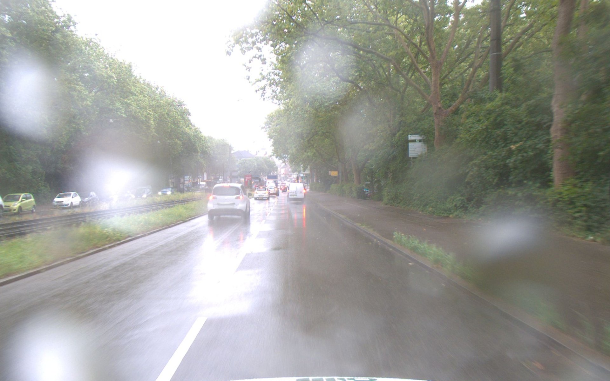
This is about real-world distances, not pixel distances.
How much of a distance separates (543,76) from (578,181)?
375 cm

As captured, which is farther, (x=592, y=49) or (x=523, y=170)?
(x=523, y=170)

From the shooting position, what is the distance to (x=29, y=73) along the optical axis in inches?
1407

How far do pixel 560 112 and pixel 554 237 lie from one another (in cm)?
366

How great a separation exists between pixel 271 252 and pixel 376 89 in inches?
893

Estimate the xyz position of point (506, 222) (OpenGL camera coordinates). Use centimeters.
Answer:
(628, -107, -1635)

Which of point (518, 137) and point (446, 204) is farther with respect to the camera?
point (446, 204)

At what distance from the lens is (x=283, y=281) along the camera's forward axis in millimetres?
8394

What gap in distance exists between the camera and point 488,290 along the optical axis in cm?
710

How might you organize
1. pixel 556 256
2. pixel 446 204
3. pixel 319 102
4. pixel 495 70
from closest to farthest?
pixel 556 256, pixel 495 70, pixel 446 204, pixel 319 102

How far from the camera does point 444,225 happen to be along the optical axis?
1701 cm

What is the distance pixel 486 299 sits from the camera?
6.86m

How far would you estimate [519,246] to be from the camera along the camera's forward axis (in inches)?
445

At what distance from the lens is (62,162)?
5757cm

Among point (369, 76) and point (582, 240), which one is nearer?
point (582, 240)

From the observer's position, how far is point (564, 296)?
260 inches

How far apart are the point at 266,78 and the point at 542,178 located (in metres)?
38.6

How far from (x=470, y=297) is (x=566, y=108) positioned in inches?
277

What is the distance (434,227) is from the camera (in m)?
16.8

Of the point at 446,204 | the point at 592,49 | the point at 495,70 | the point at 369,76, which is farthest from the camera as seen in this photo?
the point at 369,76

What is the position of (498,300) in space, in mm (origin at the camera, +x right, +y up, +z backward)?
(2409, -1382, -6577)

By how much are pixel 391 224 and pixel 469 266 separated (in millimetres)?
10796

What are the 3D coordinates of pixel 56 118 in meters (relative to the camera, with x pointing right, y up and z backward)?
(-24.06, 6.21, -48.71)
